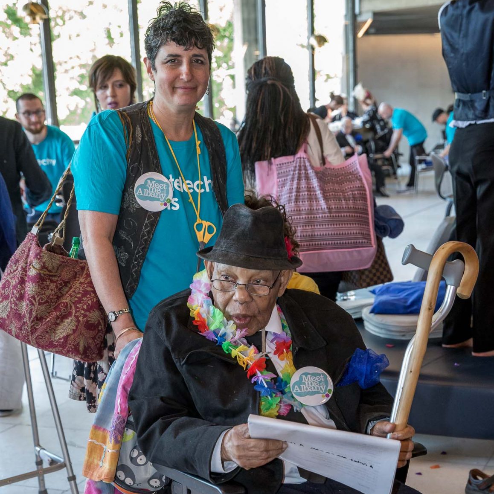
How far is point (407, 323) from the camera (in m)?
4.102
